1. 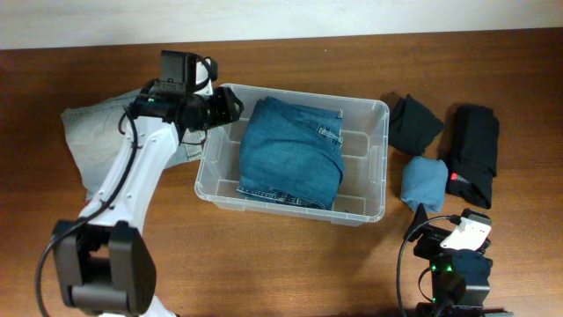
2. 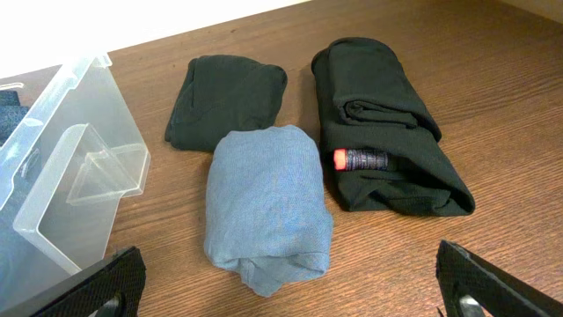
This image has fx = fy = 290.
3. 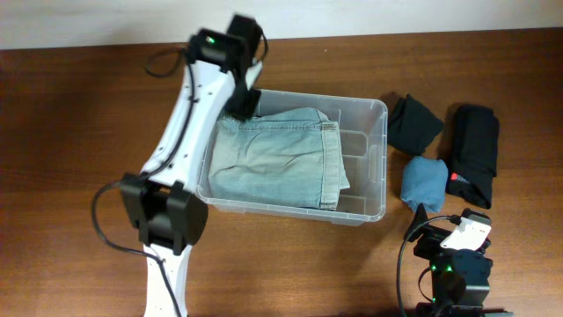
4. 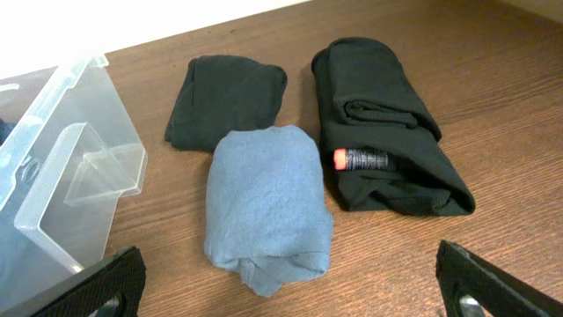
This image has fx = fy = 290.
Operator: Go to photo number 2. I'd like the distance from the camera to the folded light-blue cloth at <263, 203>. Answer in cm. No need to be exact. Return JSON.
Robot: {"result_cm": 19}
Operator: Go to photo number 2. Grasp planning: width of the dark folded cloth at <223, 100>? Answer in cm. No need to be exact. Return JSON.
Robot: {"result_cm": 11}
